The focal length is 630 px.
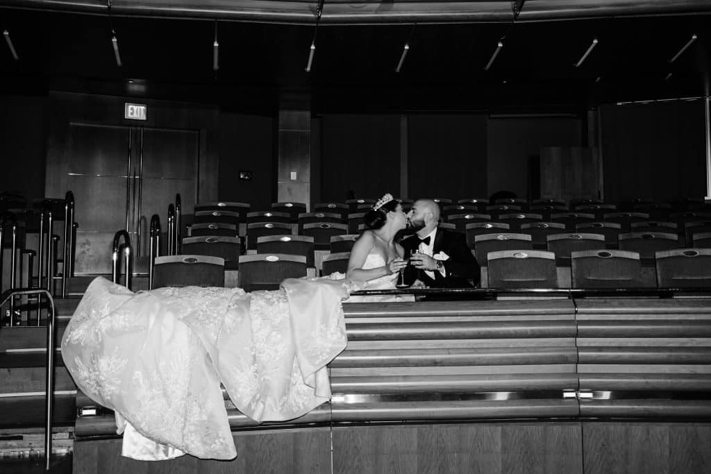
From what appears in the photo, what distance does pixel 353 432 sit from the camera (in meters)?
2.65

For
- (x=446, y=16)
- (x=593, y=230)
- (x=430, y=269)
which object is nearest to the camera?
(x=430, y=269)

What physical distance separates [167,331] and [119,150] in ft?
31.9

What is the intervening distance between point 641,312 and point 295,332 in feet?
4.96

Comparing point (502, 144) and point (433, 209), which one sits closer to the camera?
point (433, 209)

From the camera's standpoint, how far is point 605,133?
12.8m

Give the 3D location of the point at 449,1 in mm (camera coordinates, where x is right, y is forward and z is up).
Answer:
(1272, 8484, 3181)

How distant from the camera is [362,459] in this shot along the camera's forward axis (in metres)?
2.64

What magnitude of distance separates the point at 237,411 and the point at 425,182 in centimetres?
1135

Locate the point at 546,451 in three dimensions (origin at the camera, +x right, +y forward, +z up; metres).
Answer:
(0.80, 2.65, -0.91)

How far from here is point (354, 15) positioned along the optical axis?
8484mm

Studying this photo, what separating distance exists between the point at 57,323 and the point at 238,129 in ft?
32.5

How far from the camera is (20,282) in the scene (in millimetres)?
5387

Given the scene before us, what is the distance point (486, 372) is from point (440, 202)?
764 cm

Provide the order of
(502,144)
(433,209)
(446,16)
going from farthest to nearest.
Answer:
(502,144) > (446,16) > (433,209)

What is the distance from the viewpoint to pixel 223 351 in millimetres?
2588

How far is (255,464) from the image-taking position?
2.62 meters

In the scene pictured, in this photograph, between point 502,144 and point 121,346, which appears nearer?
point 121,346

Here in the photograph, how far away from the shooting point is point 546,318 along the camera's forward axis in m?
2.74

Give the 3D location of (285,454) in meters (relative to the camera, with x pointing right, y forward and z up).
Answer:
(-0.29, 2.63, -0.91)

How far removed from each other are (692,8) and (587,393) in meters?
7.32

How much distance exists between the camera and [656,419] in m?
2.67

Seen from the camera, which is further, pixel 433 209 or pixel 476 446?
pixel 433 209
